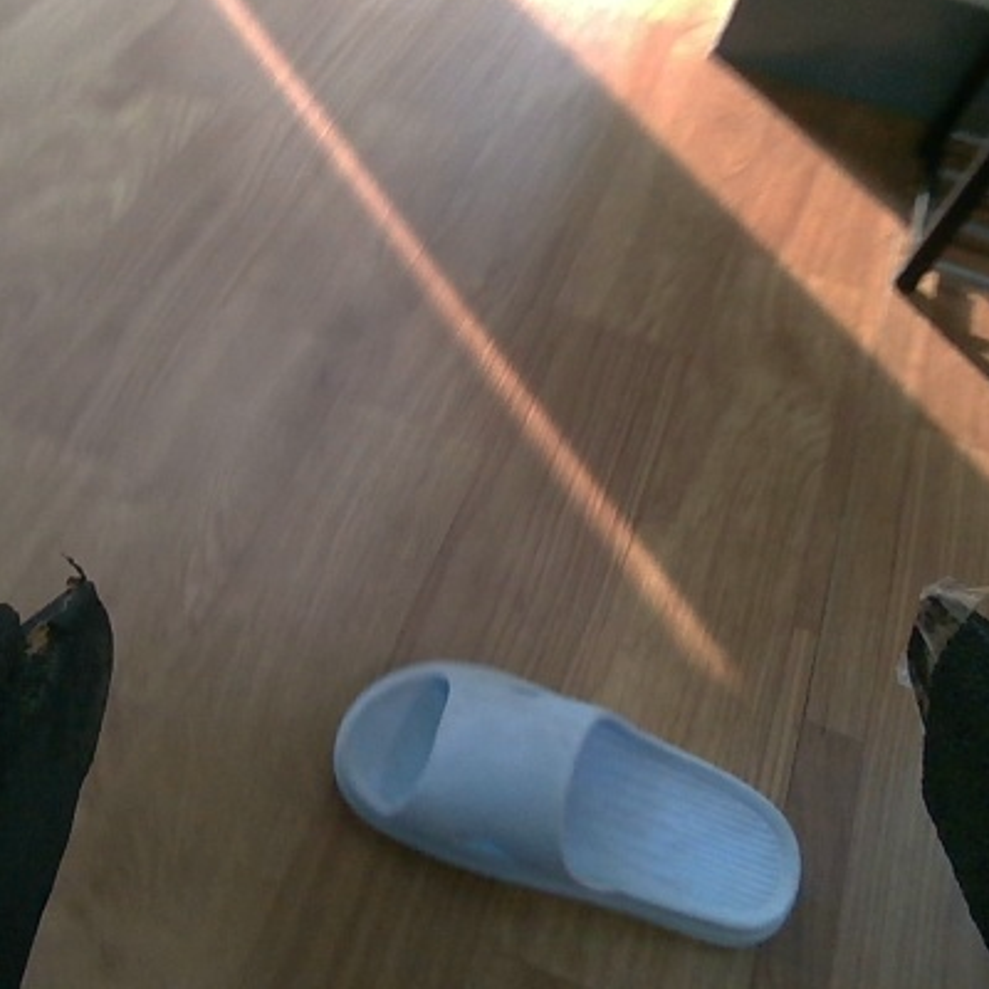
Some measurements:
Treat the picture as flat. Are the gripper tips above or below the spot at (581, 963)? Above.
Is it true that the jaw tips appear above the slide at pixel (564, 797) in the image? Yes.
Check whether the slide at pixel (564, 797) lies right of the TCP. Yes.
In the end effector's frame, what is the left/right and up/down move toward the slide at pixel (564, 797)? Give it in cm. Right by 6.4 centimetres and down by 33.1 centimetres.
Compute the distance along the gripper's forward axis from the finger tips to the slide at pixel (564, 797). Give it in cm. Roughly 24.1 centimetres.
